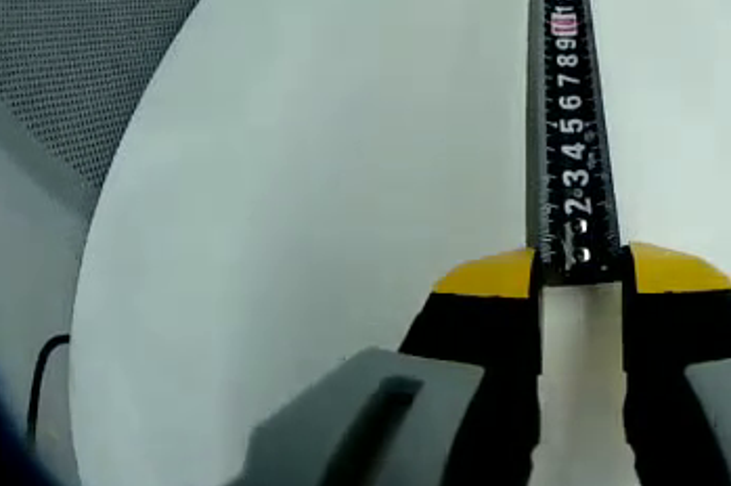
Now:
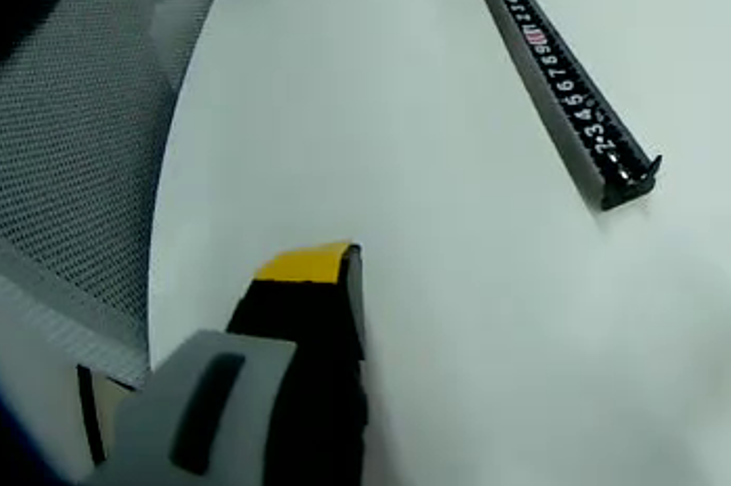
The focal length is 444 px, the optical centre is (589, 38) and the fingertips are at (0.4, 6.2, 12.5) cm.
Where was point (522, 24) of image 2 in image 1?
[556, 4]
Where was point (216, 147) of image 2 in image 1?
[216, 59]
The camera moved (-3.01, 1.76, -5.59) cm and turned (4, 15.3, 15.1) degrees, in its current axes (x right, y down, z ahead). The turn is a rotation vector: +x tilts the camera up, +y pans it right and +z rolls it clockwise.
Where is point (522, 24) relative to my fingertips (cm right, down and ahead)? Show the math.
Match in image 1: (556, 4)
Lens distortion: small
Corrected for the turn = (556, 4) rotated by (-4, -15.3, -15.1) degrees = (429, 60)
Parallax in x = 429 − 522 = -93 px
Pixels from centre = 429 − 589 = -160 px
Depth = (focal length × move right − pixels from centre × move ahead) ÷ parallax = (444 × (-3.01) − (-160) × (-5.59)) ÷ (-93) = (-1336.44 − 894.4) ÷ (-93) = -2230.84 ÷ (-93) = 24.0 cm
Right of the camera = (x − centre x) × depth ÷ focal length = (522 − 589) × 24.0 ÷ 444 = -3.6 cm
Down from the camera = (y − centre y) × depth ÷ focal length = (24 − 38) × 24.0 ÷ 444 = -0.8 cm
From the fingertips = (right, down, depth) − fingertips = (-3.6, -0.8, 24.0) − (0.4, 6.2, 12.5) = (-4.0, -7.0, 11.5) cm
Between the fingers? no
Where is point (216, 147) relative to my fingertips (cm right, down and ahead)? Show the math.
Match in image 1: (216, 59)
Lens distortion: too large to triangulate
Depth ≈ 17.2 cm
Right of the camera ≈ -20.2 cm
Down from the camera ≈ 5.9 cm
From the fingertips = (right, down, depth) − fingertips = (-20.2, 5.9, 17.2) − (0.4, 6.2, 12.5) = (-20.6, -0.3, 4.7) cm
Between the fingers? no
